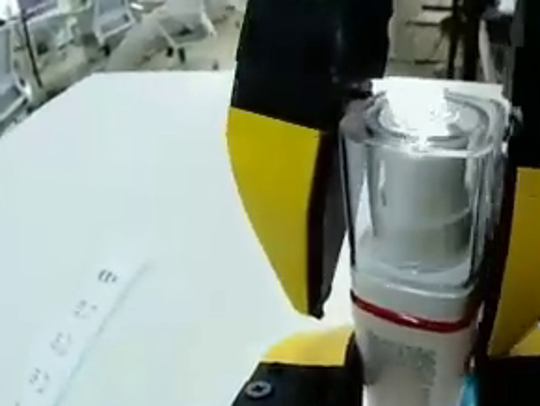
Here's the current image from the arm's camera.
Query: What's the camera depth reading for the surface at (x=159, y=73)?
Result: Approx. 31.3 inches
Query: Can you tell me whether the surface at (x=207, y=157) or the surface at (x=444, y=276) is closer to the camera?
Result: The surface at (x=444, y=276)
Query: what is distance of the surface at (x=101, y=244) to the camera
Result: Approx. 15.5 inches
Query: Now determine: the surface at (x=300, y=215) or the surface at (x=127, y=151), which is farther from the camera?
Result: The surface at (x=127, y=151)
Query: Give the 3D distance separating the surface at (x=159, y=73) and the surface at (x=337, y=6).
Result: Approx. 32.0 inches
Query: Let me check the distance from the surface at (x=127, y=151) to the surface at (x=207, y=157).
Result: Approx. 5.5 inches
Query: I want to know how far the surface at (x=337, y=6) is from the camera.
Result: Approx. 2.3 inches
